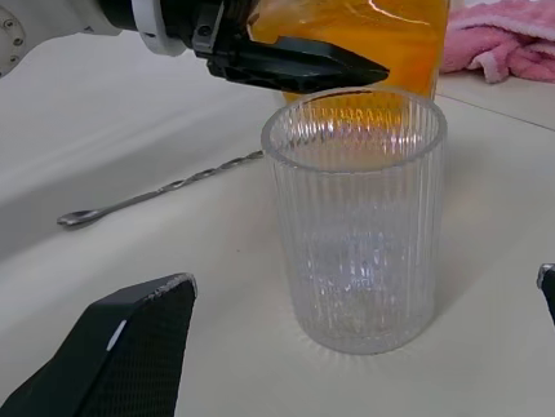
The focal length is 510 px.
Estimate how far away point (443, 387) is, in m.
0.205
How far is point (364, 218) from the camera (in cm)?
17.0
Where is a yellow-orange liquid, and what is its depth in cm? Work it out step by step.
Pixel: (393, 23)
Opposite edges: (283, 1), (441, 42)
Size in the image = √((441 - 283)² + (42 - 1)²) = 163 px
Actual size ≈ 7.6 cm
Depth = focal length · actual size / size in the image = 510 · 7.6 / 163 = 23.8 cm
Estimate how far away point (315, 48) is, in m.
0.225
